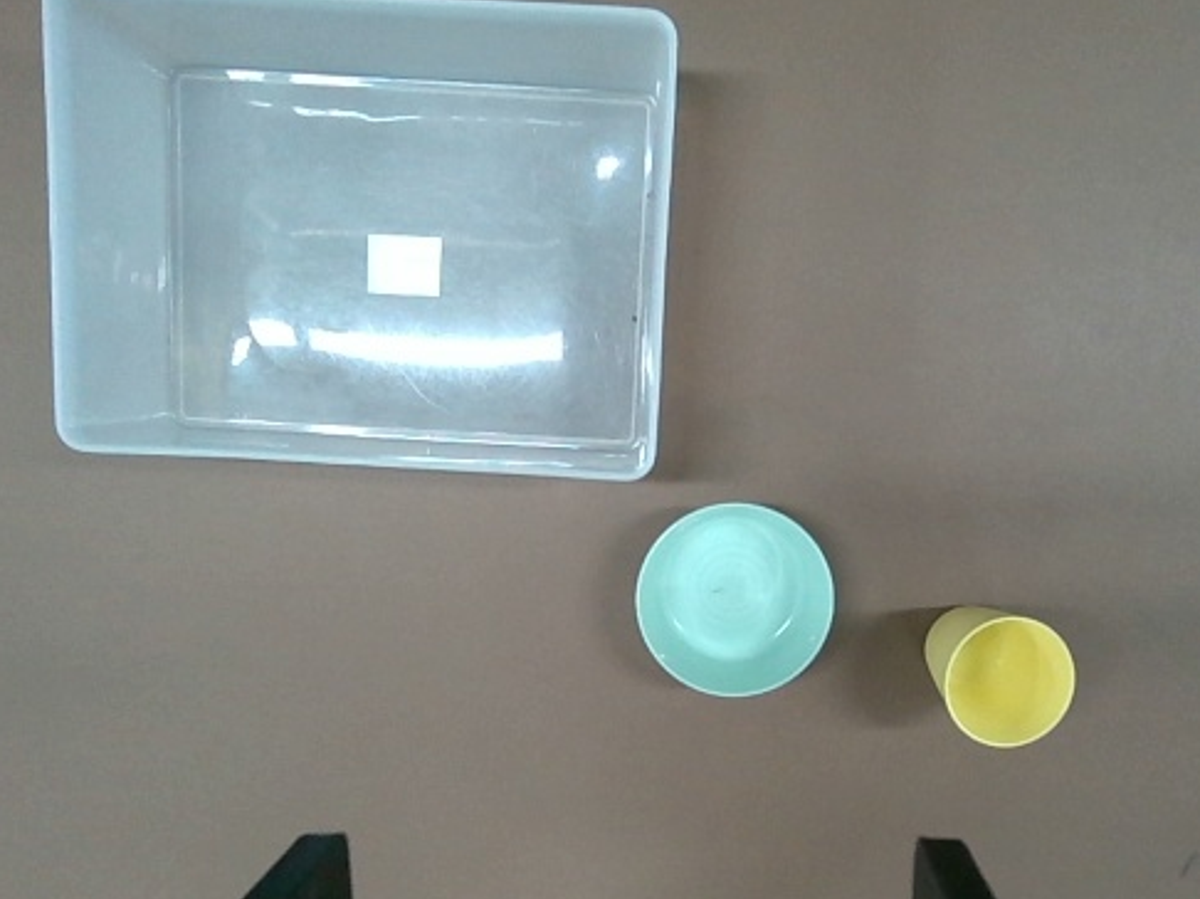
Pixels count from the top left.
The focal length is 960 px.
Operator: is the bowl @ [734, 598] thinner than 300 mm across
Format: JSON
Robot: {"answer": true}
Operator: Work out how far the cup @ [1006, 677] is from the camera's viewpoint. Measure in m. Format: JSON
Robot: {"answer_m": 0.601}
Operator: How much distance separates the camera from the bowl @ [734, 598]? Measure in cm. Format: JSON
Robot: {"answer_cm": 62.8}
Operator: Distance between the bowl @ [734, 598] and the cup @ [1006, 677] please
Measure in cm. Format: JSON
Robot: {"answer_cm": 17.8}
